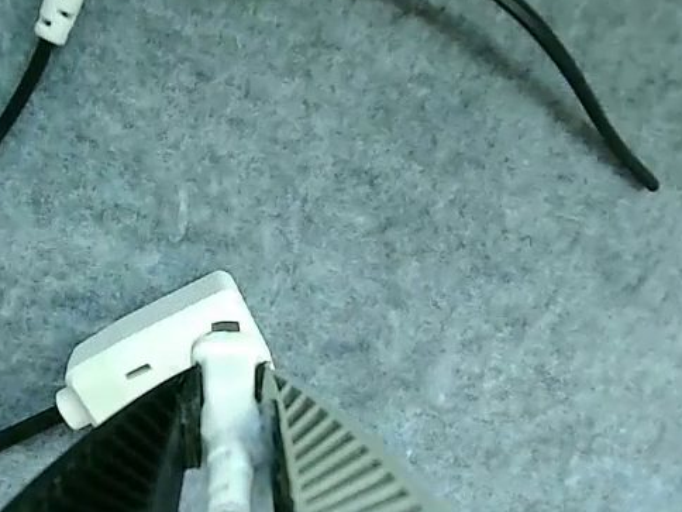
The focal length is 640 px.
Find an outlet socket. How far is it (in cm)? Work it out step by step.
Location: (150, 354)
Edge pixels: (66, 381), (249, 313)
Apparent size = sqrt((249 - 66)^2 + (381 - 313)^2) = 195 px
Actual size ≈ 4.9 cm
Depth = focal length * actual size / apparent size = 640 * 4.9 / 195 = 16.1 cm
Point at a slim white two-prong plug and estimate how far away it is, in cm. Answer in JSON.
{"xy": [223, 439], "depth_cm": 12.3}
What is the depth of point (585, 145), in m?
0.190
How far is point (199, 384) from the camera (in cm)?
12.7
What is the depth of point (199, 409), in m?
0.124
